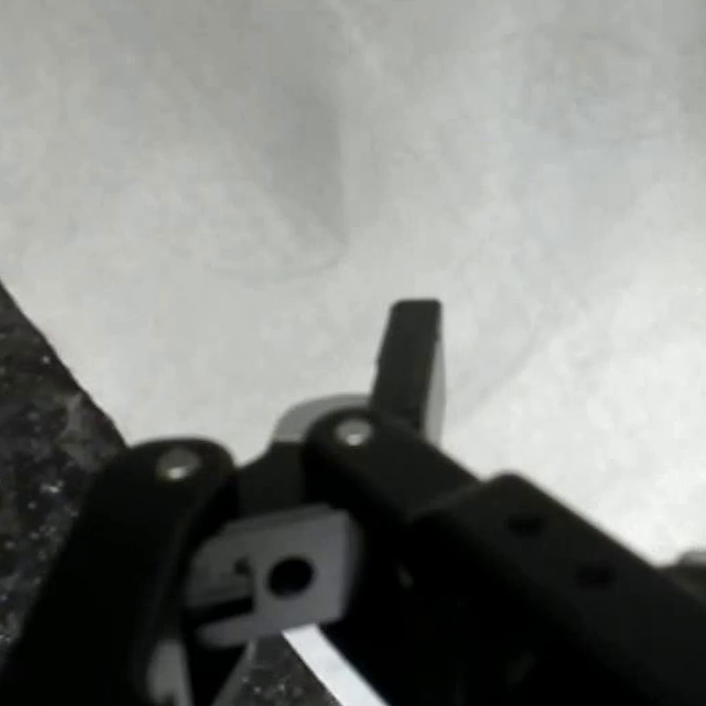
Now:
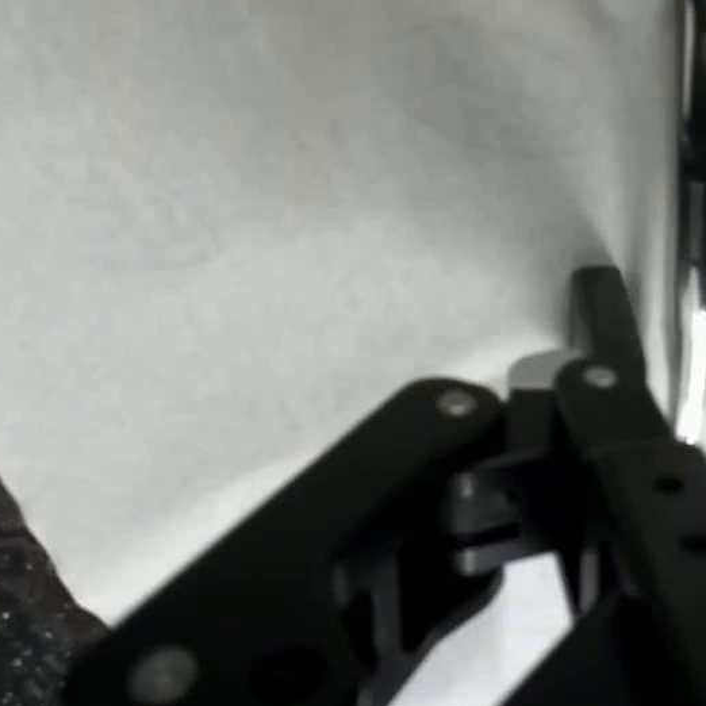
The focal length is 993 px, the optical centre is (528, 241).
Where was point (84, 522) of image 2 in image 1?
hidden
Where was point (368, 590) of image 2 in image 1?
on the gripper
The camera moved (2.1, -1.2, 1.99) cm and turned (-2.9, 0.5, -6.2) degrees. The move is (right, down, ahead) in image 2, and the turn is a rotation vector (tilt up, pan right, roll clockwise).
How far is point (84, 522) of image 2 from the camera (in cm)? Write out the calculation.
Match in image 1: hidden, so can't triangulate
Estimated depth ≈ 18.5 cm
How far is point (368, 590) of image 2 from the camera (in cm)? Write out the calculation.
Match in image 1: it moves with the camera, so can't triangulate
Estimated depth ≈ 9.6 cm
